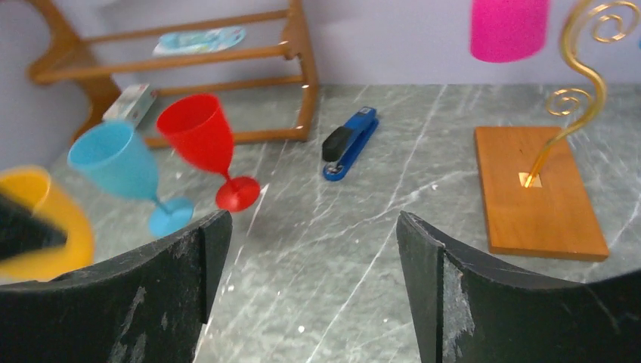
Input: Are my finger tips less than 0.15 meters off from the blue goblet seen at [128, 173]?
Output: no
